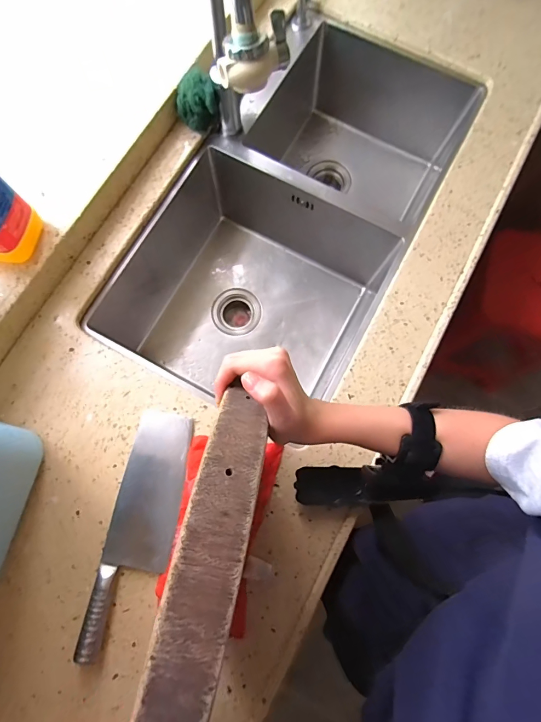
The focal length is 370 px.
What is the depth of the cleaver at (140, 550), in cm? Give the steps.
Endpoints: (162, 411), (94, 662)
Physical span ≈ 36.7 cm
Apparent span = √((162 − 94)² + (662 − 411)²) = 260 px
Distance from the camera = focal length × physical span / apparent span = 370 × 36.7 / 260 = 52.2 cm
